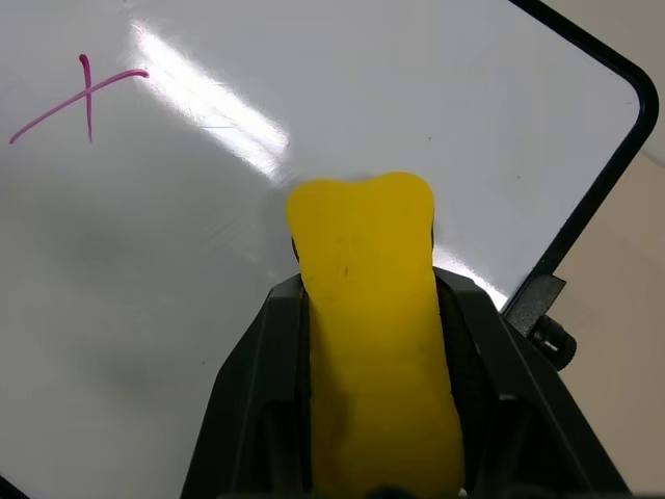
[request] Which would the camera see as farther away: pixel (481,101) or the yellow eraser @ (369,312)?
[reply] Pixel (481,101), it's more distant.
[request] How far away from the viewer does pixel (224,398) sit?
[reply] 6.3 centimeters or so.
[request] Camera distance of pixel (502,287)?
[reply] Roughly 11.5 centimeters from the viewpoint.
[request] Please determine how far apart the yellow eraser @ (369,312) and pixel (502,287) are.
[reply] Estimated: 5.3 centimeters.
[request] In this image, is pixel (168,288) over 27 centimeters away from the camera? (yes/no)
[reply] no
